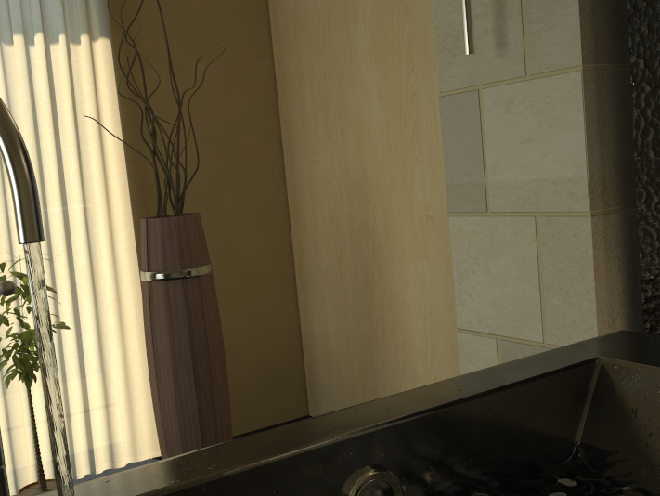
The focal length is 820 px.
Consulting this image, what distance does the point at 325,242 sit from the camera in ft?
10.8

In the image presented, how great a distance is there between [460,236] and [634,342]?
2.72 feet

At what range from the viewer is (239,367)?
11.2 ft

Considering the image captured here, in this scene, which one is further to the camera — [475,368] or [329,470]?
[475,368]

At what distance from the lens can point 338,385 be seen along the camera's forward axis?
11.0ft

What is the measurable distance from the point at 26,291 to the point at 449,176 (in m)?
1.18

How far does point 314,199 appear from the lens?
3.33 metres

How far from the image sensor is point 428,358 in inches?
112

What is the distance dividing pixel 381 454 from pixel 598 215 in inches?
38.0

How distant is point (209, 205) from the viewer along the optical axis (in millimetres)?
3315

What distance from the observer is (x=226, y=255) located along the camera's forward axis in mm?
3366

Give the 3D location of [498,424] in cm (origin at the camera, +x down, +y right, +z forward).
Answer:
(25, 24, 116)

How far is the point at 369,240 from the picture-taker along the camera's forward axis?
3043 mm

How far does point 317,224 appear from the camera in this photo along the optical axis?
131 inches

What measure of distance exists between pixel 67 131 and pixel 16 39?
35 cm

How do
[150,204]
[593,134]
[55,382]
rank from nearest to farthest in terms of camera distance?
[55,382] < [593,134] < [150,204]

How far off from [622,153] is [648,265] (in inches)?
10.9

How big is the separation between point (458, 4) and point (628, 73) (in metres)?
0.45

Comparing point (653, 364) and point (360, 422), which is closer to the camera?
point (360, 422)

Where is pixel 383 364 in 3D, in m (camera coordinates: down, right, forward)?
(0.44, 0.20, 3.08)

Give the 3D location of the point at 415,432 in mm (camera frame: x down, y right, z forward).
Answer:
(241, 112, 1076)

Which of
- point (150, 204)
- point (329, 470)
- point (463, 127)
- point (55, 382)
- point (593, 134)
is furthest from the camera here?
point (150, 204)

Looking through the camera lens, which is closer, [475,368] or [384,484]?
[384,484]
